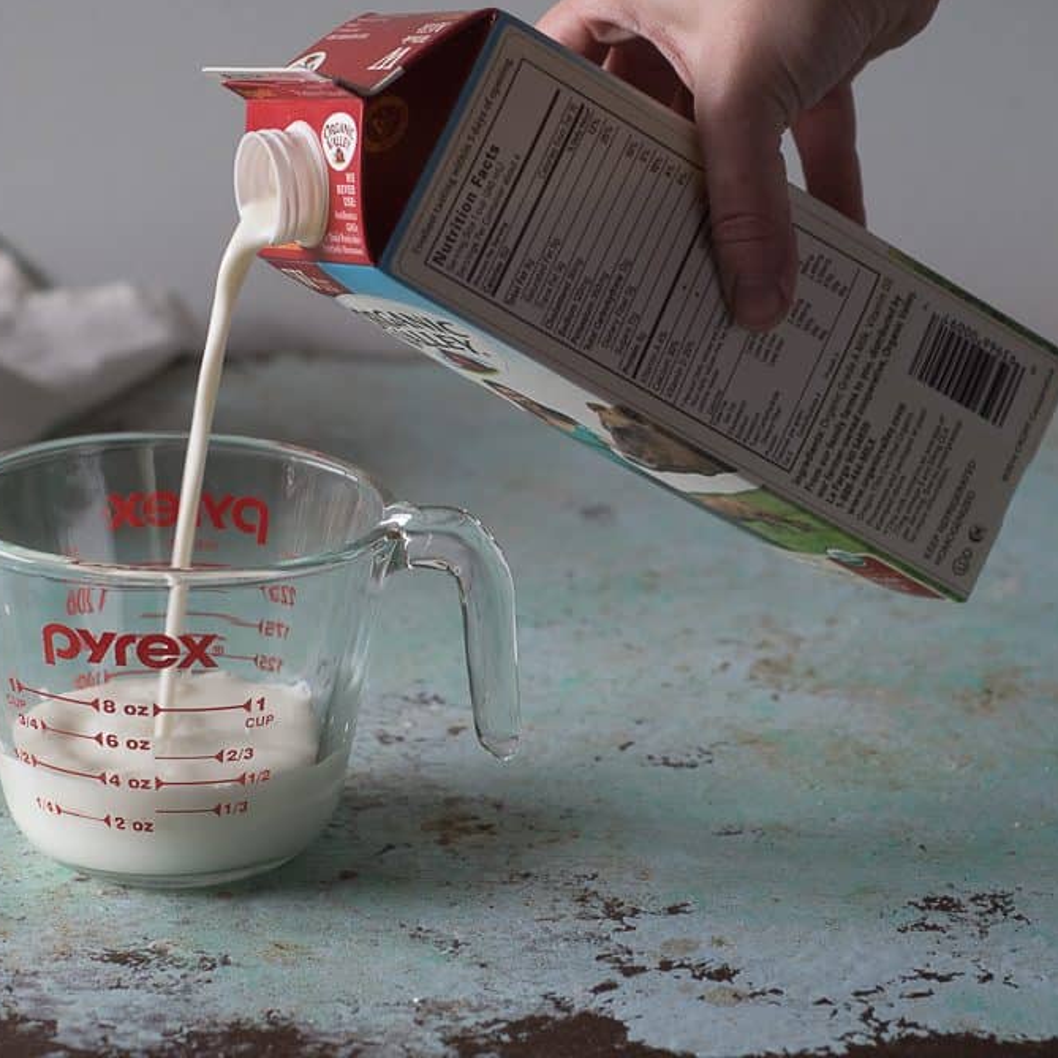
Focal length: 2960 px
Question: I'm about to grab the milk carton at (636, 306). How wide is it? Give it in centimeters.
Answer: 7.2

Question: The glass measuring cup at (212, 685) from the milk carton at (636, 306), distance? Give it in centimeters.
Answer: 13.2

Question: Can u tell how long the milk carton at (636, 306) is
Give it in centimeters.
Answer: 19.3

